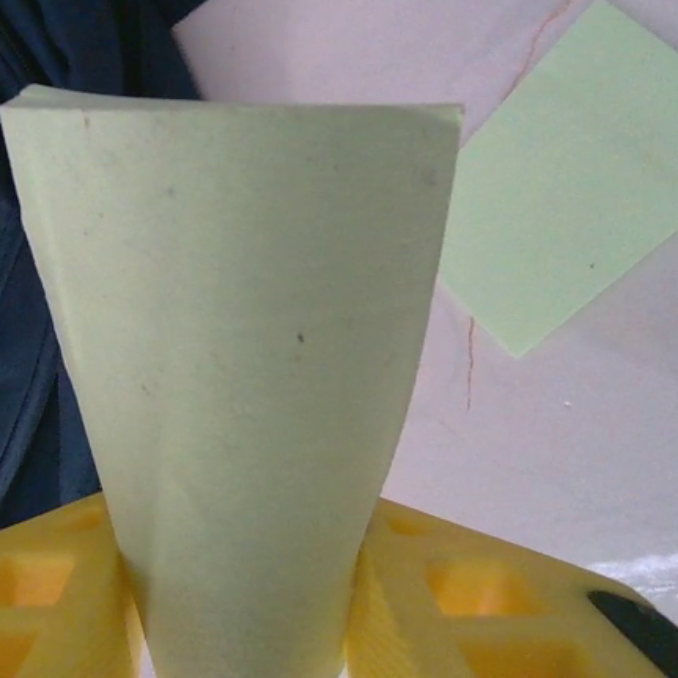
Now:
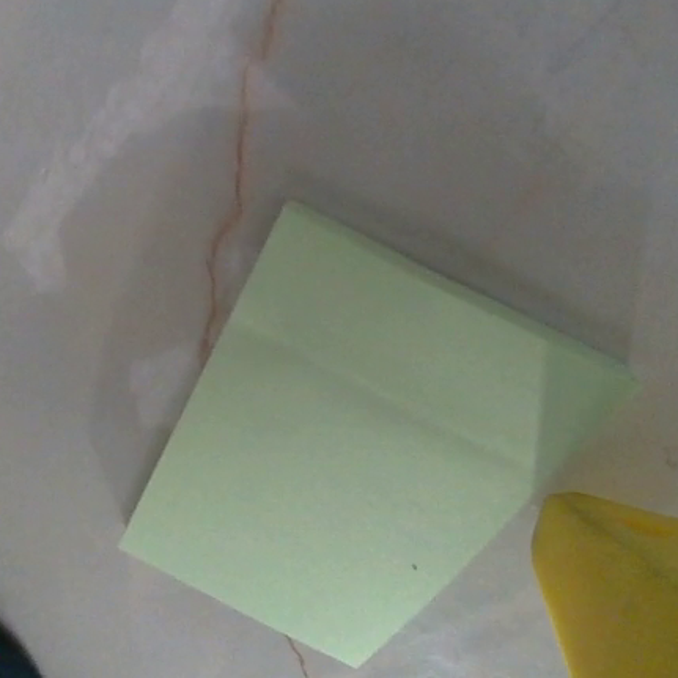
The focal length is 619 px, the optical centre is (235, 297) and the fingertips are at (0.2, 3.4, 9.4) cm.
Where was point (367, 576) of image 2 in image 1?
[554, 270]
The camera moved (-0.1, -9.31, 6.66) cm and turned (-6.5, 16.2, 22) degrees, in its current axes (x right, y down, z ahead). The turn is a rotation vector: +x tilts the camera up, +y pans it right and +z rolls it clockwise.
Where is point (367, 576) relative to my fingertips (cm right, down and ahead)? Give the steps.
Same point in image 1: (554, 270)
Lens distortion: small
Corrected for the turn = (554, 270) rotated by (6.5, -16.2, -22) degrees = (321, 128)
Disparity in y = 128 - 576 = -448 px
Pixels from centre = 128 - 297 = -169 px
Depth = (focal length · move down - pixels from centre · move ahead) / disparity = (619 · (-9.31) - (-169) · 6.66) / (-448) = (-5762.89 - (-1125.54)) / (-448) = -4637.35 / (-448) = 10.4 cm
Right of the camera = (x - centre x) · depth / focal length = (367 - 235) · 10.4 / 619 = 2.2 cm
Down from the camera = (y - centre y) · depth / focal length = (576 - 297) · 10.4 / 619 = 4.7 cm
Offset = (right, down, depth) - fingertips = (2.2, 4.7, 10.4) - (0.2, 3.4, 9.4) = (2.0, 1.3, 1.0) cm
Between the fingers? maybe
